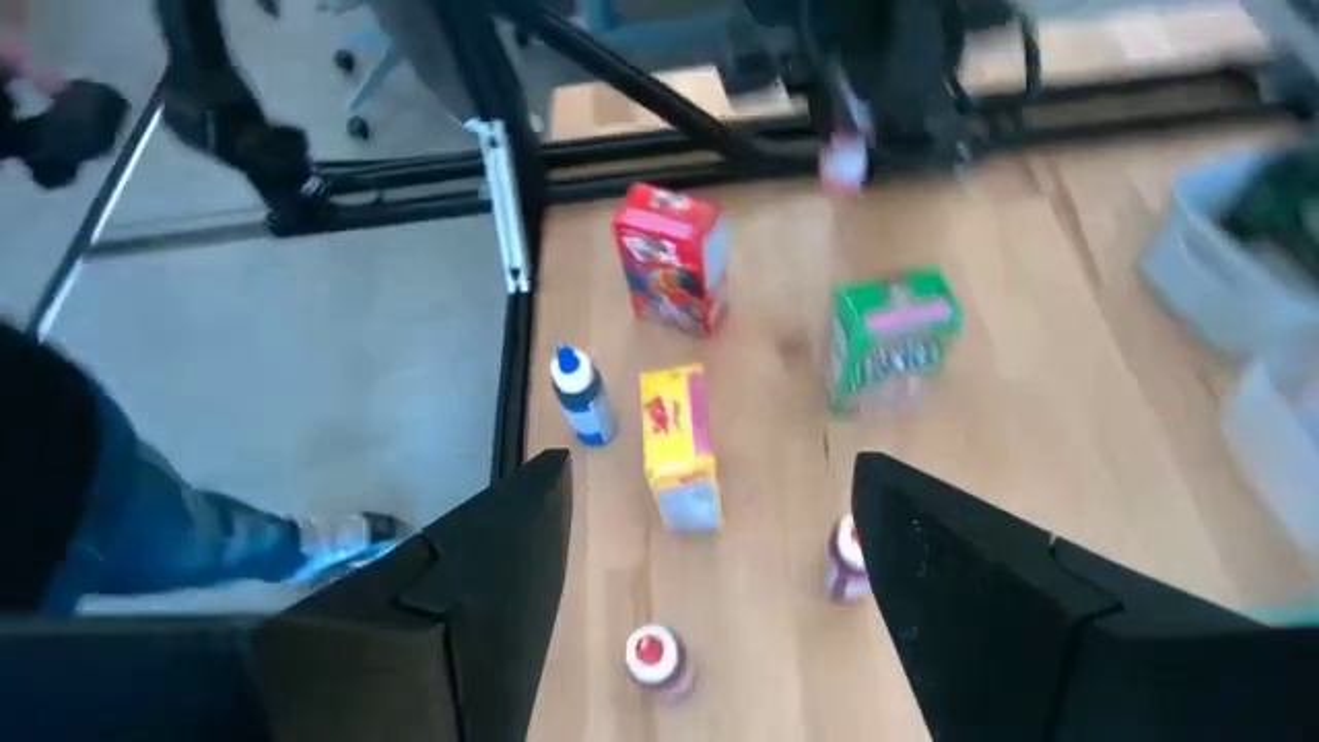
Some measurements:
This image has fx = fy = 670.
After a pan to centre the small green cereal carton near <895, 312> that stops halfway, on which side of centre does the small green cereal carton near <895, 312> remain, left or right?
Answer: right
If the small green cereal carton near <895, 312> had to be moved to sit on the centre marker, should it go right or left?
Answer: left
